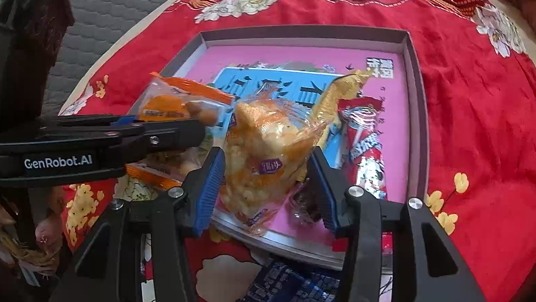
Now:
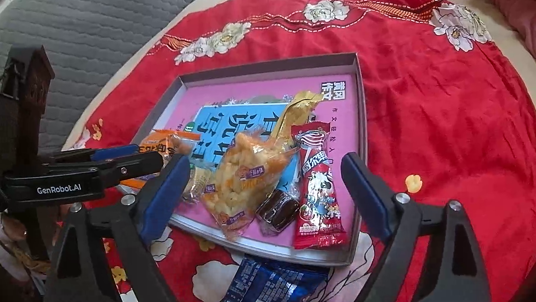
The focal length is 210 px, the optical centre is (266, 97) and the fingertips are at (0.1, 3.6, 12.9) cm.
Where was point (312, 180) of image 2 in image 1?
[363, 167]
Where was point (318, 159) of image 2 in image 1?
[370, 143]
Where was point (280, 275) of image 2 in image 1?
[316, 282]
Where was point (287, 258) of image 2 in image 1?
[321, 260]
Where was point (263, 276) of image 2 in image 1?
[294, 283]
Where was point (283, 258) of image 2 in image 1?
[316, 260]
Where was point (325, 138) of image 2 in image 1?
[376, 118]
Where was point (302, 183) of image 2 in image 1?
[348, 171]
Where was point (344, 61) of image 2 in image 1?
[393, 38]
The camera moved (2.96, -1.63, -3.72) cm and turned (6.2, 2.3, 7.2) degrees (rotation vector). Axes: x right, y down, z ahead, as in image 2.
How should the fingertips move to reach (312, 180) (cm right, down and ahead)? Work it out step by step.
In image 1: (363, 167)
Lens distortion: too large to triangulate
Depth: about 15.3 cm
Right of the camera: about 3.6 cm
Down from the camera: about 6.5 cm
From the fingertips = (right, down, depth) - fingertips = (3.6, 6.5, 15.3) - (0.1, 3.6, 12.9) = (3.5, 2.9, 2.4) cm
Would closing now pinch that exact spot? no
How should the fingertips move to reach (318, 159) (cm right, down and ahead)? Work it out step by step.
In image 1: (370, 143)
Lens distortion: too large to triangulate
Depth: about 16.6 cm
Right of the camera: about 4.3 cm
Down from the camera: about 5.2 cm
From the fingertips = (right, down, depth) - fingertips = (4.3, 5.2, 16.6) - (0.1, 3.6, 12.9) = (4.2, 1.6, 3.7) cm
Would closing now pinch that exact spot? no
